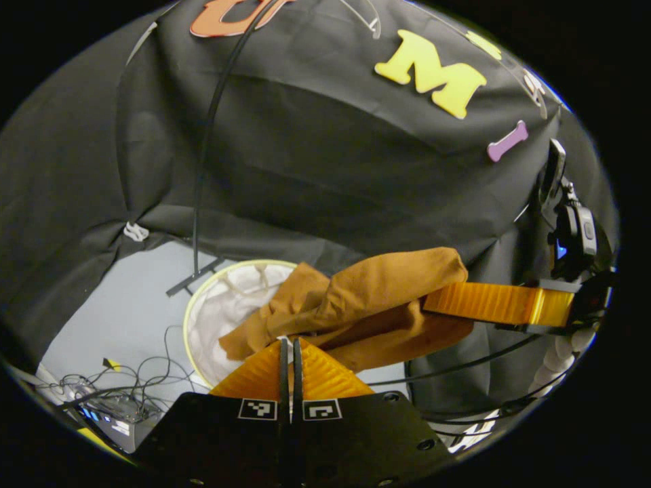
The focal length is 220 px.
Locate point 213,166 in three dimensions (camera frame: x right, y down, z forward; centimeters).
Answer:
(-37.7, -31.2, 63.4)

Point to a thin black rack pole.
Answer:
(211, 115)

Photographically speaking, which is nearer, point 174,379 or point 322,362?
point 322,362

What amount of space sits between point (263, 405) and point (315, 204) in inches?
29.44

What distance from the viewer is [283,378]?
0.086m

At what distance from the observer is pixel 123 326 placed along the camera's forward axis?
468 mm

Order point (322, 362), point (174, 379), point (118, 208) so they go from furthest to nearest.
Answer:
point (118, 208) → point (174, 379) → point (322, 362)

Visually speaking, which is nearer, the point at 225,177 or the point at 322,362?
the point at 322,362

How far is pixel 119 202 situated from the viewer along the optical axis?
0.581 meters

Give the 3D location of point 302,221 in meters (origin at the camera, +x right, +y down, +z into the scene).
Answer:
(-0.087, -0.097, 0.835)

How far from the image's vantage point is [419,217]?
0.796 meters

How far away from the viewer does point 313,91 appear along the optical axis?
0.462 meters

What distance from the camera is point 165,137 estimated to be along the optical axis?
1.705ft

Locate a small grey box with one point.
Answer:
[115, 424]

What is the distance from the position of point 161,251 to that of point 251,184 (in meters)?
0.554

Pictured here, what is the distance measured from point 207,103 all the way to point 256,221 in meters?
0.558

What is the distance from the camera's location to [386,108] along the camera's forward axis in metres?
0.497

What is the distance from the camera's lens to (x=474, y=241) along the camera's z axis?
0.831 meters

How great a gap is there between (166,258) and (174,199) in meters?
0.298

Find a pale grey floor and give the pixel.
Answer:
(131, 312)
